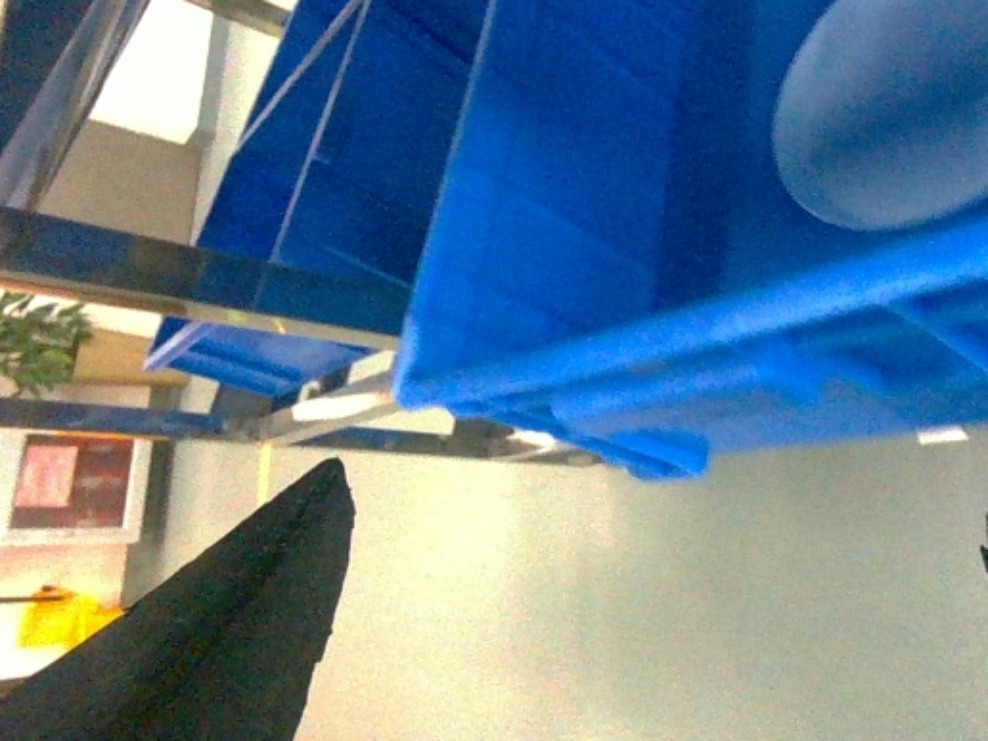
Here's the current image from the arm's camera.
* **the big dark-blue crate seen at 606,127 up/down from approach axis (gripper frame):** down by 7.3 centimeters
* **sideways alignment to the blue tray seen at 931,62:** right by 16.4 centimeters
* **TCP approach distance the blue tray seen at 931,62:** 35.2 centimeters
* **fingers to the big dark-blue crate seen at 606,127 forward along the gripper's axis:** 42.1 centimeters
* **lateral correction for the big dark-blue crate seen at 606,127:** left
